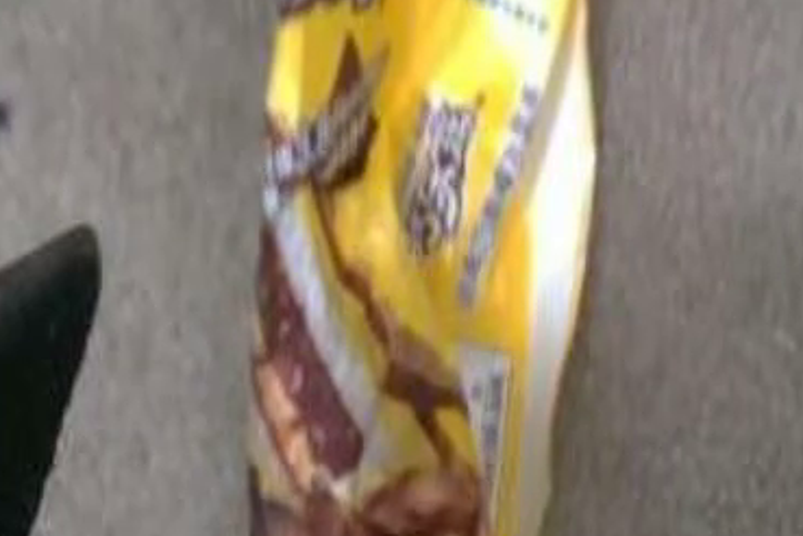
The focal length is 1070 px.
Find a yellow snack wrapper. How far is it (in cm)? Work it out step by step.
Location: (412, 282)
Opposite edges: (255, 309), (575, 328)
Span in pixels = sqrt((575 - 255)^2 + (328 - 309)^2) = 321 px
True span: about 6.7 cm
Depth = focal length * true span / span in pixels = 1070 * 6.7 / 321 = 22.3 cm
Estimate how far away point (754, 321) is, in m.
0.24
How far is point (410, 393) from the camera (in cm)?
19.7
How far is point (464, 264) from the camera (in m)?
0.22
